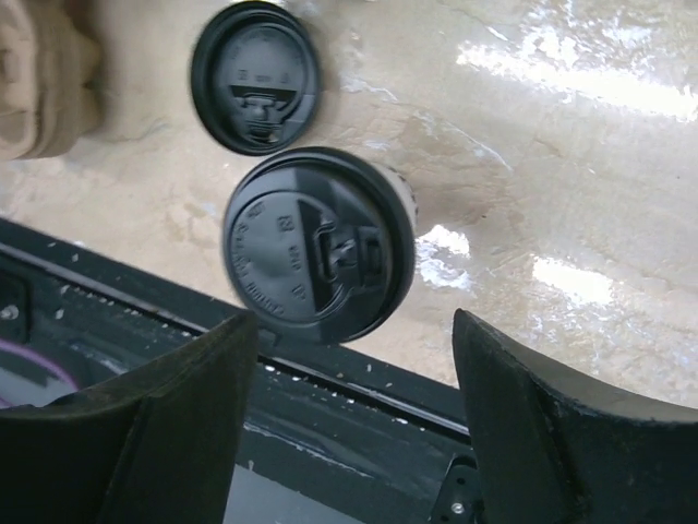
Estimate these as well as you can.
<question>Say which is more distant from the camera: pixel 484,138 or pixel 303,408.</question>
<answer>pixel 303,408</answer>
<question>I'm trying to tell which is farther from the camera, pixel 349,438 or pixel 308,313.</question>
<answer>pixel 349,438</answer>
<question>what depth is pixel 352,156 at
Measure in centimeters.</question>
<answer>17.7</answer>
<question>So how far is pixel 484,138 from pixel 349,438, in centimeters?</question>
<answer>24.9</answer>
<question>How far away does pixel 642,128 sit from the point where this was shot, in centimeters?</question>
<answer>23.3</answer>
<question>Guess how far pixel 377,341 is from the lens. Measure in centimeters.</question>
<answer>32.0</answer>
